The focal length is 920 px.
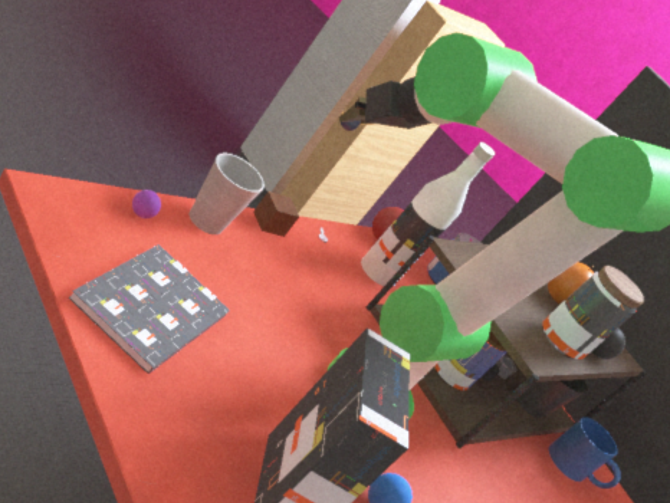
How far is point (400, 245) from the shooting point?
63.45 inches

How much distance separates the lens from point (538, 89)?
1142 mm

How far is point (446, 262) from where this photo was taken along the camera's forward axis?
146.6 centimetres

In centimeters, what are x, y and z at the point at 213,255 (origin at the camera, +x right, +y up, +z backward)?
(-18.7, -0.5, -140.3)

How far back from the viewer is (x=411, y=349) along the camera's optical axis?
1.247 metres

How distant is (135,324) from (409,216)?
23.79 inches

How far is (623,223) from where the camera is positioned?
107.0cm

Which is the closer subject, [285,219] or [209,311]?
[209,311]

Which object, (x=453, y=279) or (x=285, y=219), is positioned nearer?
(x=453, y=279)

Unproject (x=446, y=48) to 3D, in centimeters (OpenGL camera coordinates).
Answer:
(13.5, 25.0, -115.2)

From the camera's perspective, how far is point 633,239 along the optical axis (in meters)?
1.839

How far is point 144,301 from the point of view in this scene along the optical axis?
1.199 m

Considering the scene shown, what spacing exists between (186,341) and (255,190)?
333mm

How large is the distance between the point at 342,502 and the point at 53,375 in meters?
1.329

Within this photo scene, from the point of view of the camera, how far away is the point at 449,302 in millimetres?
1232

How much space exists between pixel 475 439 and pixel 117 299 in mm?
614
